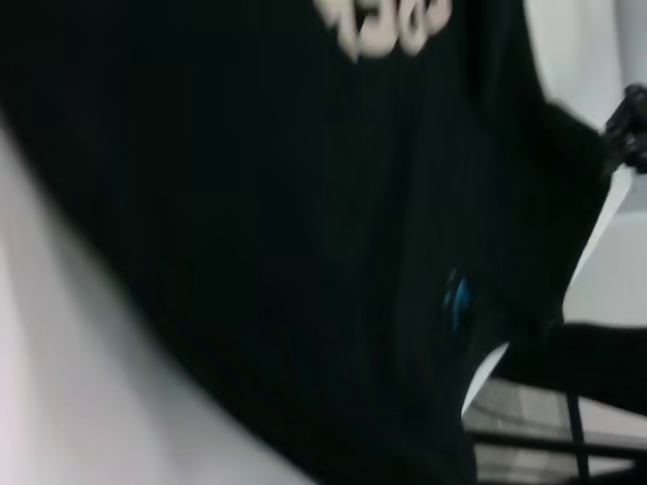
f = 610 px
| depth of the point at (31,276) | 0.155 meters |
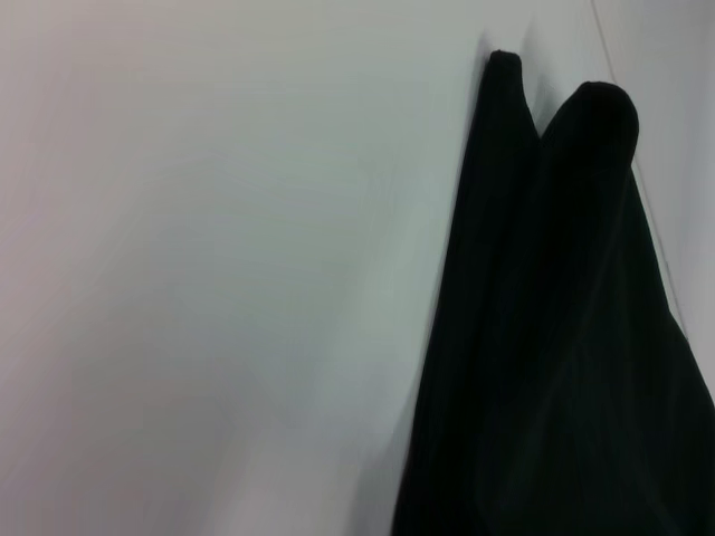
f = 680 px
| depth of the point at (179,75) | 0.156 meters |
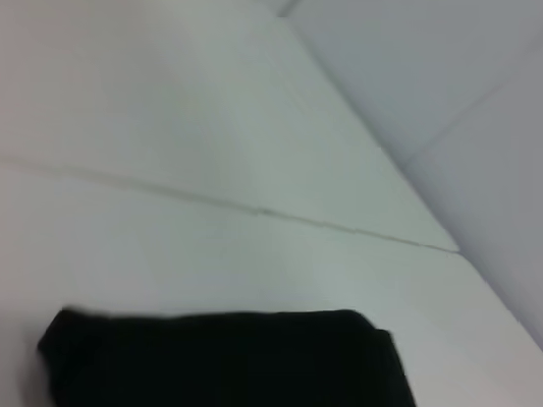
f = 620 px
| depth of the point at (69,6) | 0.578 meters |
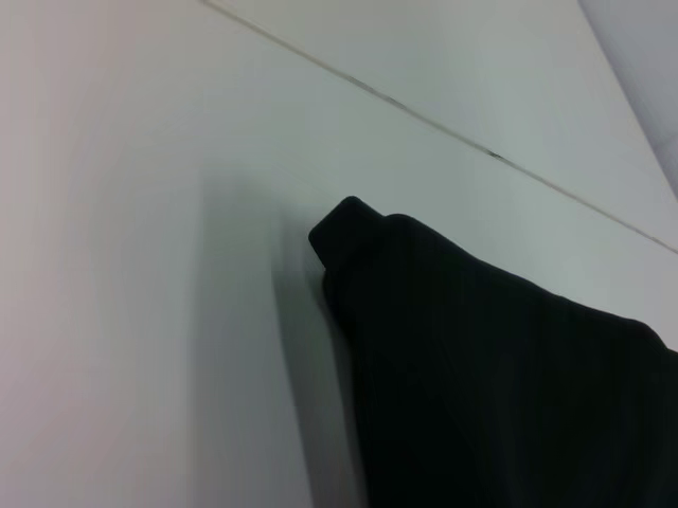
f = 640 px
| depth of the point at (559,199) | 0.483 meters |
